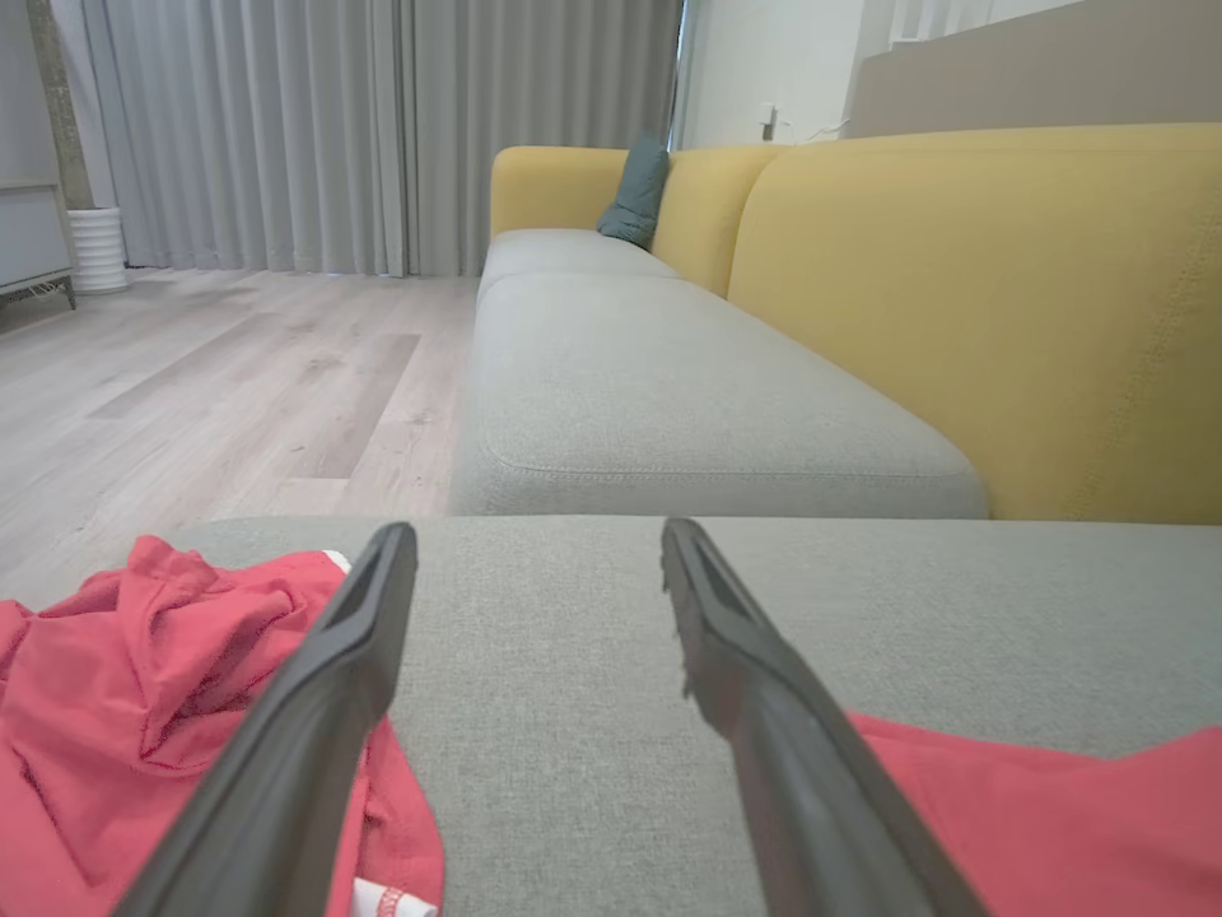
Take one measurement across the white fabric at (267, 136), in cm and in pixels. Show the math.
Actual size ~ 156.4 cm
Edges: (107, 136), (397, 136)
Size in the image = 397 - 107 = 290 px
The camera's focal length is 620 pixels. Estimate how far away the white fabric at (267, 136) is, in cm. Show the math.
Depth = focal length * actual size / size in the image = 620 * 156.4 / 290 = 334.4 cm
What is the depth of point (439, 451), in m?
1.453
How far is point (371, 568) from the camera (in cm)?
9.4
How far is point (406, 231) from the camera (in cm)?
352.6
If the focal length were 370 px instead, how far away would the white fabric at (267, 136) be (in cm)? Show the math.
Depth = focal length * actual size / size in the image = 370 * 156.4 / 290 = 199.5 cm
